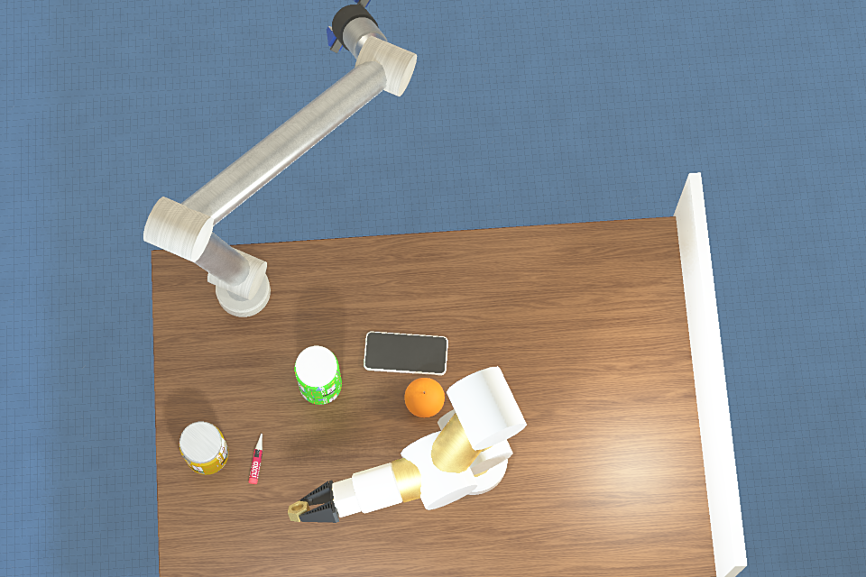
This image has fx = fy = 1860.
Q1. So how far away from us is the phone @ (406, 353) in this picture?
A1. 3.32 meters from the camera.

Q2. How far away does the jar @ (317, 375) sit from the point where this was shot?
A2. Approximately 3.18 meters.

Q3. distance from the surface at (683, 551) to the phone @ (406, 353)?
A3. 0.60 meters or so.

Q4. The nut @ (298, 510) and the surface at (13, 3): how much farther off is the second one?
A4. Depth difference is 1.41 meters.

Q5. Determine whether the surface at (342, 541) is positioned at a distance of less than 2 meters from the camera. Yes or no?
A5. No.

